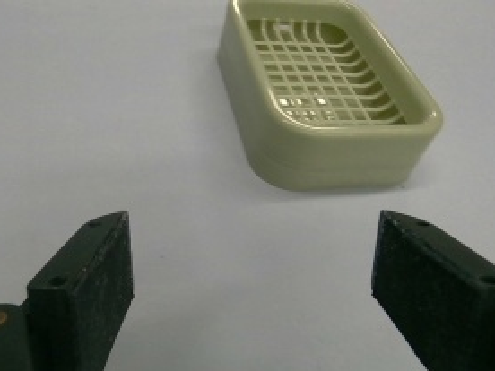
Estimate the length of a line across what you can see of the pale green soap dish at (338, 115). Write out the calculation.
Actual span ≈ 9.8 cm
Edges: (228, 94), (427, 94)
Span in the image = 427 − 228 = 199 px
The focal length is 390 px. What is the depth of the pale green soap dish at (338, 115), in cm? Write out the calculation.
Depth = focal length × actual span / span in the image = 390 × 9.8 / 199 = 19.2 cm
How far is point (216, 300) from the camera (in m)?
0.145
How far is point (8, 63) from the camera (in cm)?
20.8
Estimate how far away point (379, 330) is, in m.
0.146
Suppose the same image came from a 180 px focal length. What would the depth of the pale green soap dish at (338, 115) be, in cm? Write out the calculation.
Depth = focal length × actual span / span in the image = 180 × 9.8 / 199 = 8.9 cm
